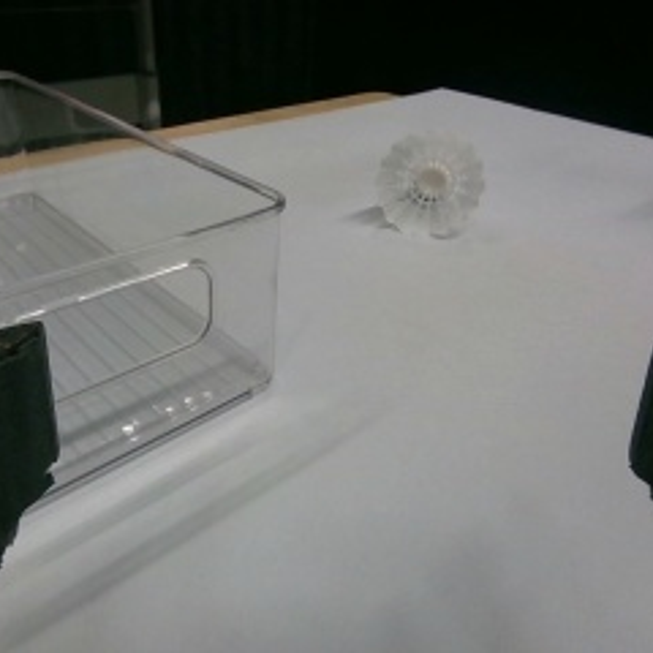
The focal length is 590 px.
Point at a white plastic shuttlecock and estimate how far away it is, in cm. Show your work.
Location: (431, 183)
Edge pixels: (379, 185), (482, 185)
Apparent size = 482 - 379 = 103 px
Actual size: about 6.4 cm
Depth = focal length * actual size / apparent size = 590 * 6.4 / 103 = 36.7 cm
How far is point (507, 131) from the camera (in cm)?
57.7
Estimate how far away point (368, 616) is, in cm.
16.0
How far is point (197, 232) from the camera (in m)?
0.179
